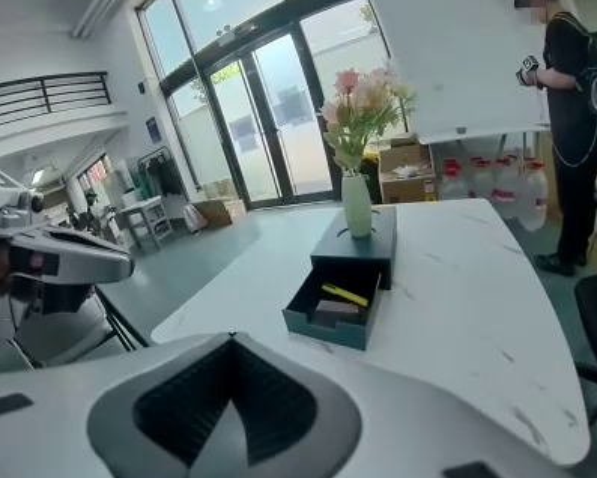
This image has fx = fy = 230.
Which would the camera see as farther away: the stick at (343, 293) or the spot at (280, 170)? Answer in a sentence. When the stick at (343, 293) and the spot at (280, 170) are compared by camera distance, the farther is the spot at (280, 170).
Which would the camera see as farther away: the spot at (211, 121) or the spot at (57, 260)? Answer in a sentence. When the spot at (211, 121) and the spot at (57, 260) are compared by camera distance, the farther is the spot at (211, 121).
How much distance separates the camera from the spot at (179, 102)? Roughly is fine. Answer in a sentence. The range from the camera to the spot at (179, 102) is 316 cm.
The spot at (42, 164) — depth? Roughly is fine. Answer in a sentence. The camera is separated from the spot at (42, 164) by 271 cm.
